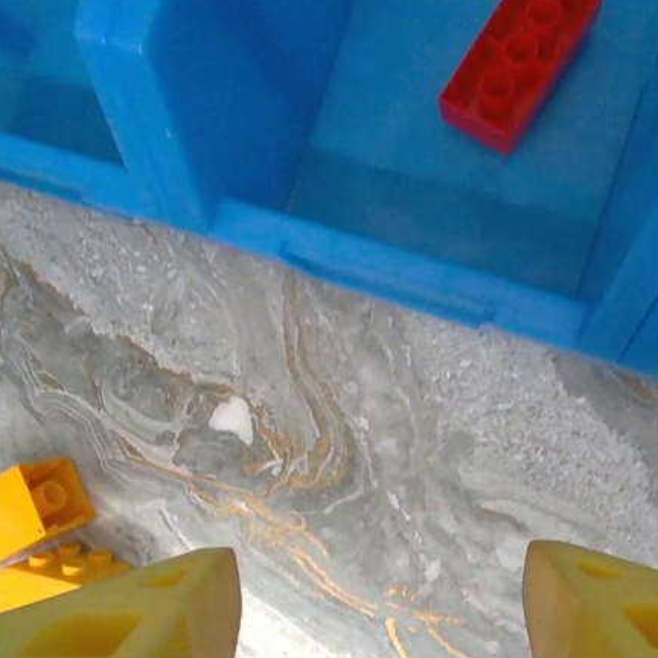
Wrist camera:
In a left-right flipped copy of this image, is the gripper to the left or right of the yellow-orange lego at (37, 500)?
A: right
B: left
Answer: B: left
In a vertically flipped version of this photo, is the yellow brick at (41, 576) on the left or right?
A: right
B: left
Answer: B: left
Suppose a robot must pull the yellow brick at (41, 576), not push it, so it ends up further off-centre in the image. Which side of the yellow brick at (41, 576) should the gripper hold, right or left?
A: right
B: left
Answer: B: left
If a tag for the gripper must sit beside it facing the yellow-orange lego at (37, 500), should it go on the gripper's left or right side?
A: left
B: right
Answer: A: left
